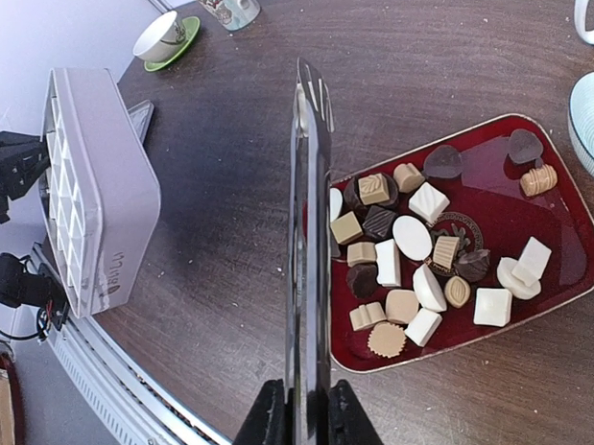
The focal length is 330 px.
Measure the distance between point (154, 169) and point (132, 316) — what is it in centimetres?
22.0

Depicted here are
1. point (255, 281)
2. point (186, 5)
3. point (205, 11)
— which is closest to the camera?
point (255, 281)

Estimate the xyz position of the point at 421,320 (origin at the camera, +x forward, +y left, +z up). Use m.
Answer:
(0.219, -0.091, -0.072)

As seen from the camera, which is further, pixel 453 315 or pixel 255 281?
pixel 255 281

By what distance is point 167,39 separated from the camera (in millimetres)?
502

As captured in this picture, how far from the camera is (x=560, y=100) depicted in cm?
23.3

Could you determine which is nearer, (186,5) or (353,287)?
(353,287)

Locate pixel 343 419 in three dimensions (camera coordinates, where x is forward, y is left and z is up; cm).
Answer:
(6.9, -1.1, -4.8)

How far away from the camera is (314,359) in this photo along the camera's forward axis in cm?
8.3

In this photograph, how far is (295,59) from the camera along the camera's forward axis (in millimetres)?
404

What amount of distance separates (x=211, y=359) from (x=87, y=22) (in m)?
0.821

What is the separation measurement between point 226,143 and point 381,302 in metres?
0.275

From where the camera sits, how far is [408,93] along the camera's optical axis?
1.027 ft

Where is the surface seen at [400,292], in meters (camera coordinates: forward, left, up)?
(0.244, -0.081, -0.055)

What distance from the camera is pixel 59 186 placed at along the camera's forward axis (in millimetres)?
243

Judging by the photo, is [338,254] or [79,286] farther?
[338,254]

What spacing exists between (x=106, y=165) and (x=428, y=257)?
9.65 inches

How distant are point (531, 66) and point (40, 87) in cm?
90.4

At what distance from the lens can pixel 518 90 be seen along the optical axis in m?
0.257

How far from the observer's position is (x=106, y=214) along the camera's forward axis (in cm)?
17.4

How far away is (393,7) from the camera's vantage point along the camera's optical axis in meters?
0.363

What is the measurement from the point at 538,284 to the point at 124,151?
1.033ft

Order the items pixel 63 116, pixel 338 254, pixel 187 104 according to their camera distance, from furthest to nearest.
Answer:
pixel 187 104 → pixel 338 254 → pixel 63 116
